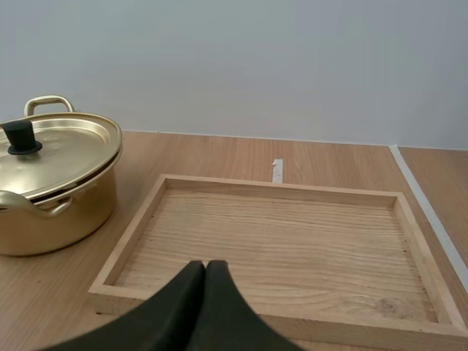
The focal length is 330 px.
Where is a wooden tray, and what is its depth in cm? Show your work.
Location: (333, 263)
Edge pixels: (120, 239), (442, 276)
Apparent size = √((442 - 120)² + (276 - 239)²) = 324 px
True size ≈ 25.9 cm
Distance = focal length × true size / apparent size = 330 × 25.9 / 324 = 26.4 cm
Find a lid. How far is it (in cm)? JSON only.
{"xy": [68, 146], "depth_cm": 30.6}
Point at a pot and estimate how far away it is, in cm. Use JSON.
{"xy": [45, 192], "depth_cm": 24.5}
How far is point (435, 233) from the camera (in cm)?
31.8
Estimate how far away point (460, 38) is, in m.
0.378
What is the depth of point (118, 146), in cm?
30.4
